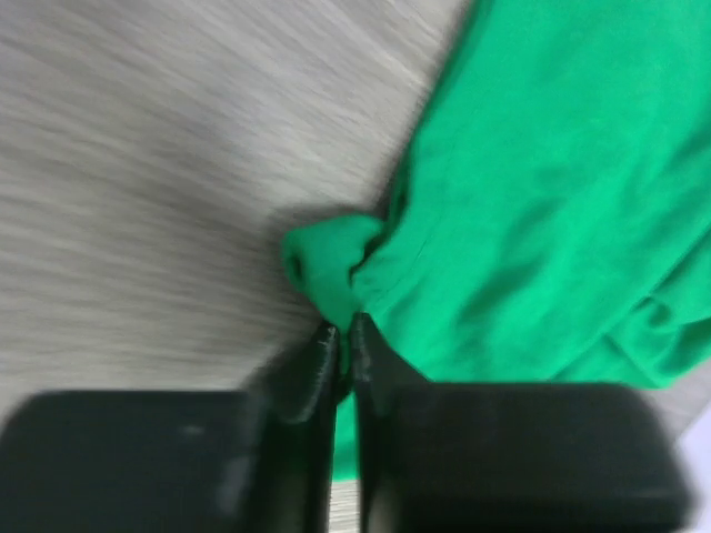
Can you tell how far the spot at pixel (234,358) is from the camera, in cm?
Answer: approx. 13.8 centimeters
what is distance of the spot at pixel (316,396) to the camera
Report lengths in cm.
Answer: approx. 7.8 centimeters
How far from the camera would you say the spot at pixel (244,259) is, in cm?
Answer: approx. 12.3 centimeters
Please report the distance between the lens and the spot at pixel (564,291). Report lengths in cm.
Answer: approx. 19.3 centimeters
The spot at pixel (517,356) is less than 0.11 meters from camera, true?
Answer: no
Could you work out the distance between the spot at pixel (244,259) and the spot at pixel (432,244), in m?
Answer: approx. 0.063 meters
